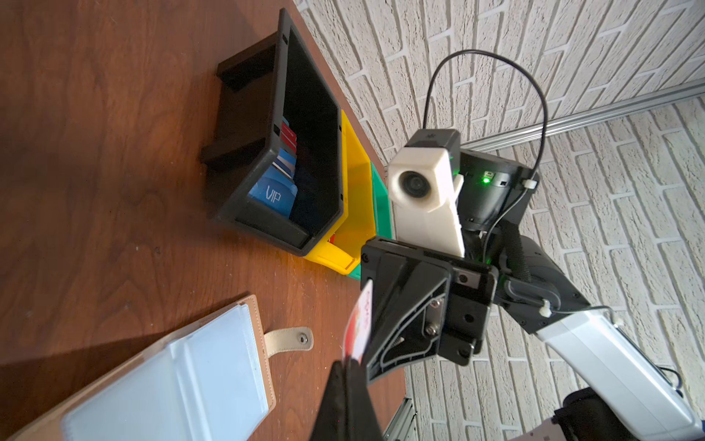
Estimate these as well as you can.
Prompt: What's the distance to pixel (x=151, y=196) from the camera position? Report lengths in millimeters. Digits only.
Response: 171

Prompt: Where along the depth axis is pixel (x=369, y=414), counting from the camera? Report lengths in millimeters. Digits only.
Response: 67

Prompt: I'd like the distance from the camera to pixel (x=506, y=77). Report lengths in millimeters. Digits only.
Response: 624

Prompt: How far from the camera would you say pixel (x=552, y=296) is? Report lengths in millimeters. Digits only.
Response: 263

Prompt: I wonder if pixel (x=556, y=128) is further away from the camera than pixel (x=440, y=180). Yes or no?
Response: Yes

